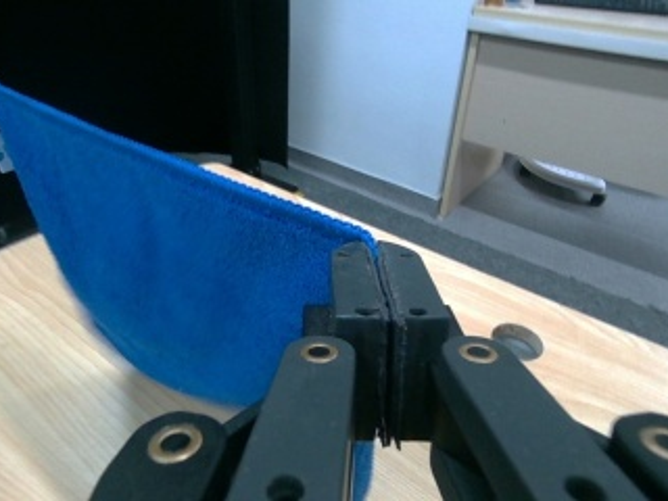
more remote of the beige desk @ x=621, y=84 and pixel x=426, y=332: beige desk @ x=621, y=84
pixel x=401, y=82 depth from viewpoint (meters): 1.593
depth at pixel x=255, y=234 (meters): 0.149
